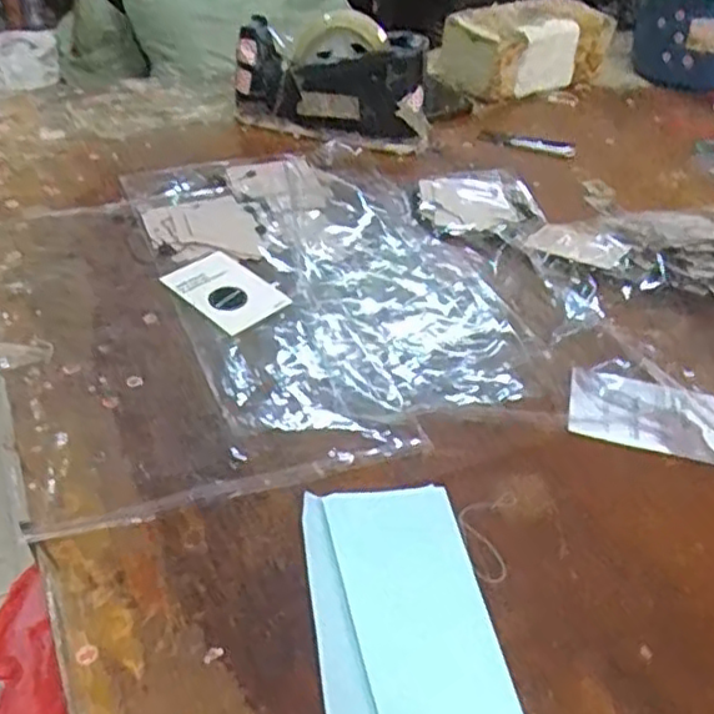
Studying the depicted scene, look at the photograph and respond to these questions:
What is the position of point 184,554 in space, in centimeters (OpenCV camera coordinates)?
(-9.4, 10.8, 43.0)

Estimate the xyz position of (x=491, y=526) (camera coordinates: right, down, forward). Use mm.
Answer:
(79, 99, 464)

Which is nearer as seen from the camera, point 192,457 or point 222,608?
point 222,608

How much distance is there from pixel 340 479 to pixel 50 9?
219.7 cm

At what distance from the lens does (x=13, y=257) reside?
0.628 metres

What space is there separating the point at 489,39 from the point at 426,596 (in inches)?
26.27

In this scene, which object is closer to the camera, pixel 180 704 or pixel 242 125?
pixel 180 704

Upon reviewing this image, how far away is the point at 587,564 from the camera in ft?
1.475

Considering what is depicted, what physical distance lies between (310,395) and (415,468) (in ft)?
0.302

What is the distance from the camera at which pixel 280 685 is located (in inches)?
14.86

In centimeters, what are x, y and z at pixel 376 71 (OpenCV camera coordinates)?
(1.9, -27.8, 76.5)

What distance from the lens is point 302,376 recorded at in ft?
1.788

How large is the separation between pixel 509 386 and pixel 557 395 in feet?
0.109

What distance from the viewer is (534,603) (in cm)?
42.8

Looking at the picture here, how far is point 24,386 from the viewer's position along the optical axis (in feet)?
1.726

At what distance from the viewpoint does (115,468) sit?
47.3 cm

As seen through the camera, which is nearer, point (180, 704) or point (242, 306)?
point (180, 704)

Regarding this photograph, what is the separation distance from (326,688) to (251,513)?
4.48 inches

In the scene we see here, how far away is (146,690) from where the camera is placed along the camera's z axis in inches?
14.62

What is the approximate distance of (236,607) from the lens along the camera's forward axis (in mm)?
411

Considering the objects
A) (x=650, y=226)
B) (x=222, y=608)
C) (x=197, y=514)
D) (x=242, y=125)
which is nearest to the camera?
(x=222, y=608)

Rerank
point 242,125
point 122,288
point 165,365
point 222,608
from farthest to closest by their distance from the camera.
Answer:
point 242,125, point 122,288, point 165,365, point 222,608

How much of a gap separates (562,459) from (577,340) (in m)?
0.125
